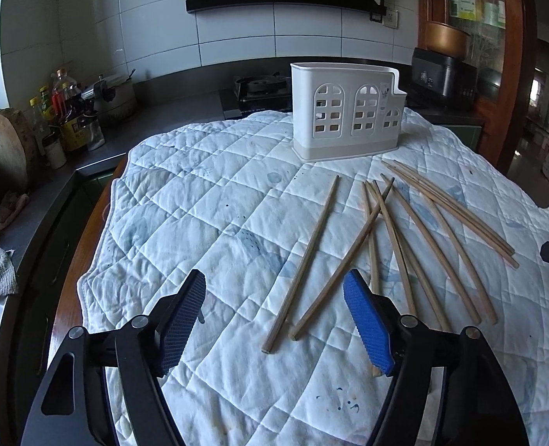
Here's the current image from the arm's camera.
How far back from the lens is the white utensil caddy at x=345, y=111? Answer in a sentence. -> The z-distance from the camera to the white utensil caddy at x=345, y=111 is 11.9 inches.
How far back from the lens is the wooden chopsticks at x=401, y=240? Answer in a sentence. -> The z-distance from the camera to the wooden chopsticks at x=401, y=240 is 8.8 inches.
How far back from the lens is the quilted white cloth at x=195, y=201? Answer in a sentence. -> The z-distance from the camera to the quilted white cloth at x=195, y=201 is 11.6 inches.
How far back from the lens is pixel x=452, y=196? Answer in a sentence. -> The z-distance from the camera to pixel x=452, y=196 is 11.0 inches.
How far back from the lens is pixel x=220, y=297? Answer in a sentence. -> The z-distance from the camera to pixel x=220, y=297 is 7.7 inches.
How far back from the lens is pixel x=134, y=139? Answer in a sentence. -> The z-distance from the camera to pixel x=134, y=139 is 21.8 inches.
